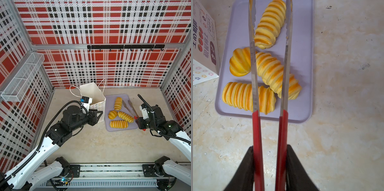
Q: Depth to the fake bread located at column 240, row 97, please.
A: Approx. 248 millimeters.
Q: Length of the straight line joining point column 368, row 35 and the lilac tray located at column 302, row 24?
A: Approx. 172 millimeters.
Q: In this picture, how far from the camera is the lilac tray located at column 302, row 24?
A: Approx. 322 millimeters.
